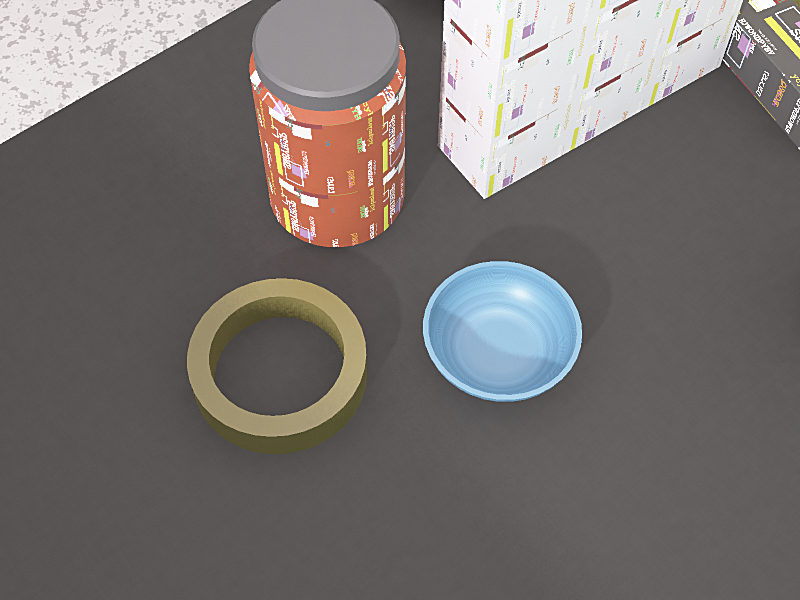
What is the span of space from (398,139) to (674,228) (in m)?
0.191

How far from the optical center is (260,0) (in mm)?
820

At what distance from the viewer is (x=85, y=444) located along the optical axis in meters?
0.644

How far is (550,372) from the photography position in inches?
25.82

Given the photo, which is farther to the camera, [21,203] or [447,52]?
[21,203]

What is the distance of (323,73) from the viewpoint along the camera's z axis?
59.7cm

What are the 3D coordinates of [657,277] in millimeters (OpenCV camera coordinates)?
(157, -14, 702)

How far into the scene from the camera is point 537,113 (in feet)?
2.259

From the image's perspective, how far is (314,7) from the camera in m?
0.621

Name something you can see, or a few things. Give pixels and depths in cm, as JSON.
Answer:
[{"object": "bowl", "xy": [502, 331], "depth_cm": 67.7}]

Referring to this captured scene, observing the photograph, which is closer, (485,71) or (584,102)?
(485,71)

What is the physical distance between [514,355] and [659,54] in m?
0.217

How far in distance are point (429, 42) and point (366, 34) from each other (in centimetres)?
19.6

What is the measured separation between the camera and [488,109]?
0.662m

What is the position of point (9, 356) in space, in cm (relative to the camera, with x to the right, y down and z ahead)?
(-22.8, 3.3, 67.3)

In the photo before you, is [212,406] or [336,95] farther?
[212,406]

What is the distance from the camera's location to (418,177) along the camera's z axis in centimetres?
74.0

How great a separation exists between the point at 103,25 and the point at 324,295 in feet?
3.787
